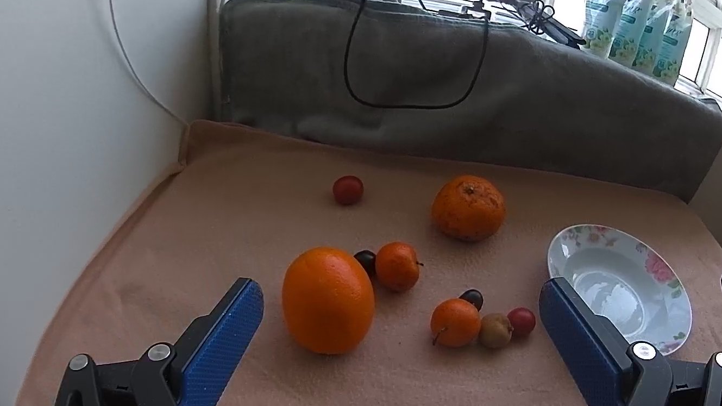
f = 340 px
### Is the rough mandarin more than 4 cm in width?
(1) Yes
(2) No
(1)

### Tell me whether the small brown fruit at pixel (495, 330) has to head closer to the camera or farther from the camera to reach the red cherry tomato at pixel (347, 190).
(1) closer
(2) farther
(2)

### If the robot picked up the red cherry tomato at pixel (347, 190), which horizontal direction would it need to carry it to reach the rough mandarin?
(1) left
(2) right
(2)

